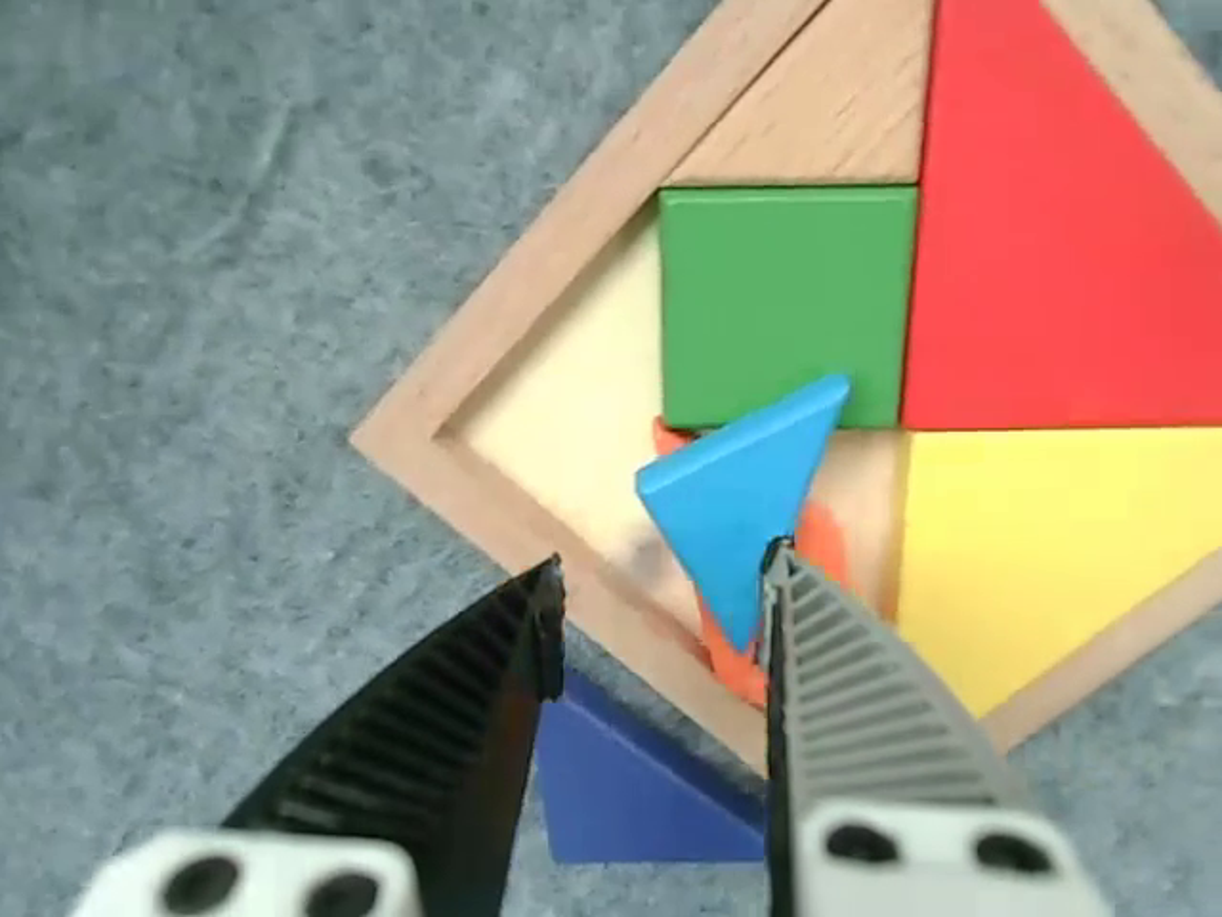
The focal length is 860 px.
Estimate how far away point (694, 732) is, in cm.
16.6
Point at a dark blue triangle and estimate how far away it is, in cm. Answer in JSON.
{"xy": [640, 786], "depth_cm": 16.0}
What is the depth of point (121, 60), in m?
0.125
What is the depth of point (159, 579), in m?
0.160
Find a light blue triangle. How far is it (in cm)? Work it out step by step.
Pixel: (745, 501)
Endpoints: (658, 460), (799, 515)
Size in the image = √((799 - 658)² + (515 - 460)²) = 151 px
Real size ≈ 2.2 cm
Distance from the camera = focal length · real size / size in the image = 860 · 2.2 / 151 = 12.5 cm
